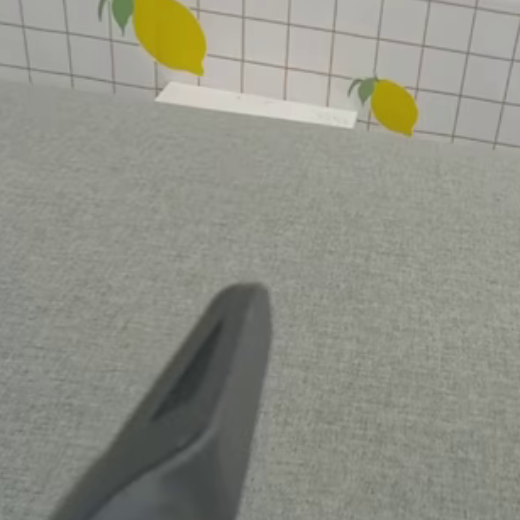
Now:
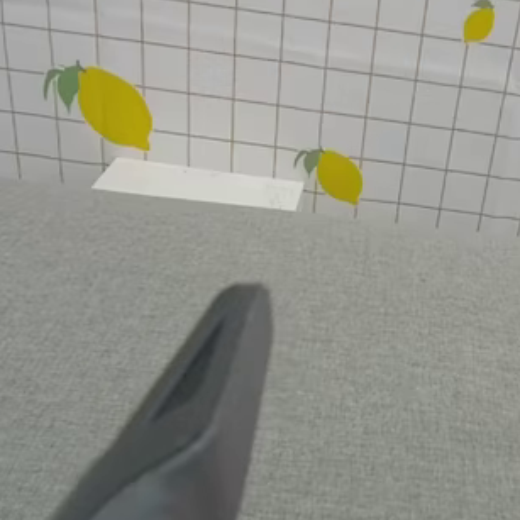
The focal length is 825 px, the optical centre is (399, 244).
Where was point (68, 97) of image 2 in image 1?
[123, 18]
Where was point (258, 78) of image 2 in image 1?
[314, 3]
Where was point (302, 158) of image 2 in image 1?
[356, 86]
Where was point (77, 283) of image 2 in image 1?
[144, 189]
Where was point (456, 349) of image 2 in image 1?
out of view
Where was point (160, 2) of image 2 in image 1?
out of view
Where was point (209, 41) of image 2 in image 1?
out of view
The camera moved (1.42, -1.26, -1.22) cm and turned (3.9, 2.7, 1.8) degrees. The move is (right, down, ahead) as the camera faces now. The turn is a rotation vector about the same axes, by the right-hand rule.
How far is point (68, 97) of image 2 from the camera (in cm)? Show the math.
Same point in image 1: (123, 18)
Lens distortion: small
Corrected for the turn = (123, 18) rotated by (-3.9, -2.7, -1.8) degrees = (78, 83)
Shift in y = 83 − 97 = -14 px
Pixels from centre = 83 − 244 = -161 px
Depth = (focal length × move down − pixels from centre × move ahead) / shift = (825 × (-1.26) − (-161) × (-1.22)) / (-14) = (-1039.5 − 196.42) / (-14) = -1235.92 / (-14) = 88.3 cm
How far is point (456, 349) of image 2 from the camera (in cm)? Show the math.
Same point in image 1: out of view, so can't triangulate
Estimated depth ≈ 32.6 cm
